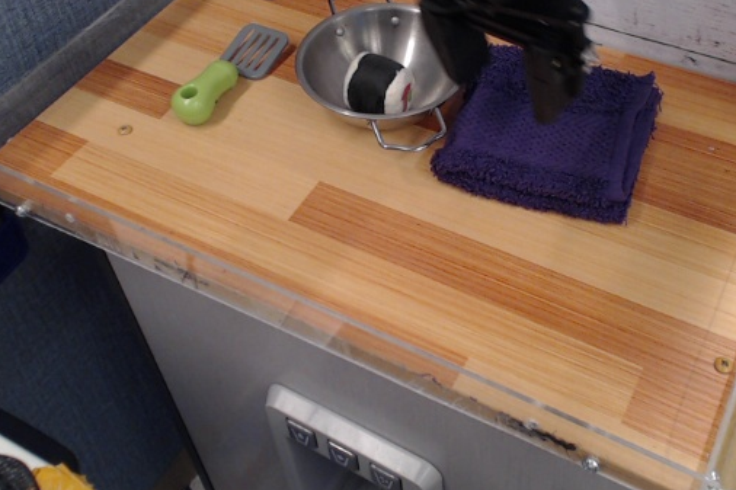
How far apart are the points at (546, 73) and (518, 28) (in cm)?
2.6
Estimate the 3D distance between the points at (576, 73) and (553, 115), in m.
0.02
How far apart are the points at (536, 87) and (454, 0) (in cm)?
5.9
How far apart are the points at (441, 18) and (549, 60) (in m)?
0.07
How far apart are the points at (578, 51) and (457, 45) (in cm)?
8.1
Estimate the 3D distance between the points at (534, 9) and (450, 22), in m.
0.07
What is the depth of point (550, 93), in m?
0.40
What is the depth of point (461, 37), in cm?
44.1
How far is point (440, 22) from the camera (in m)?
0.42
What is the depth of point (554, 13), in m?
0.37
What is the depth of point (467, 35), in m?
0.44
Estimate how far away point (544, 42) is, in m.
0.38
